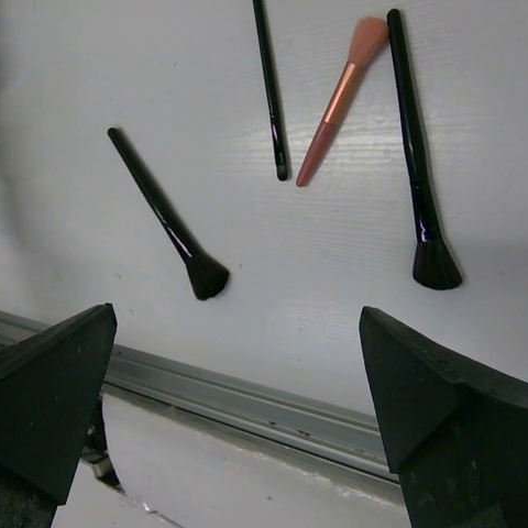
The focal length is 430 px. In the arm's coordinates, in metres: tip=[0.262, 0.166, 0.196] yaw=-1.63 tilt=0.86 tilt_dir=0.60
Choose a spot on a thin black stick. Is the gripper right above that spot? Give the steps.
Thin black stick: pixel (284, 169)
Where the gripper would land: (396, 241)
Offset right in the image ~ -0.085 m
Offset up in the image ~ 0.046 m
Image right, in the arm's axes = (cos(yaw), sin(yaw)) = (cos(-1.63), sin(-1.63)) = (-0.059, -0.998)
Image up, in the arm's axes = (-sin(yaw), cos(yaw)) = (0.998, -0.059)
Move = offset right * image right + offset up * image up = -0.085 * (-0.059, -0.998) + 0.046 * (0.998, -0.059) = (0.051, 0.082) m
Target = tip + move = (0.262, 0.166) + (0.051, 0.082) = (0.313, 0.248) m
Distance to move = sqrt(0.051**2 + 0.082**2) = 0.097 m
Lined up (within 0.02 m)? 0.097 >= 0.02, so no
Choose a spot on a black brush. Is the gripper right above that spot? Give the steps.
Black brush: pixel (209, 275)
Where the gripper would land: (396, 241)
Offset right in the image ~ -0.156 m
Offset up in the image ~ -0.045 m
Image right, in the arm's axes = (cos(yaw), sin(yaw)) = (cos(-1.63), sin(-1.63)) = (-0.059, -0.998)
Image up, in the arm's axes = (-sin(yaw), cos(yaw)) = (0.998, -0.059)
Move = offset right * image right + offset up * image up = -0.156 * (-0.059, -0.998) + (-0.045) * (0.998, -0.059) = (-0.036, 0.158) m
Target = tip + move = (0.262, 0.166) + (-0.036, 0.158) = (0.226, 0.324) m
Distance to move = sqrt((-0.036)**2 + 0.158**2) = 0.162 m
Lined up (within 0.02 m)? 0.162 >= 0.02, so no
